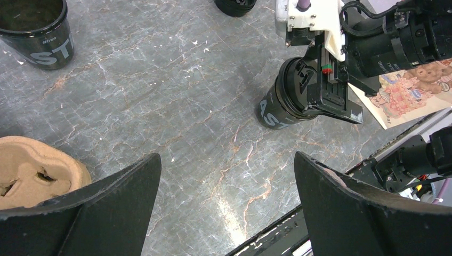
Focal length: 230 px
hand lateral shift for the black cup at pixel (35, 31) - left: 21.5 cm
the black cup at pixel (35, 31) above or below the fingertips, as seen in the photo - above
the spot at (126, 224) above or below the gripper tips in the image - below
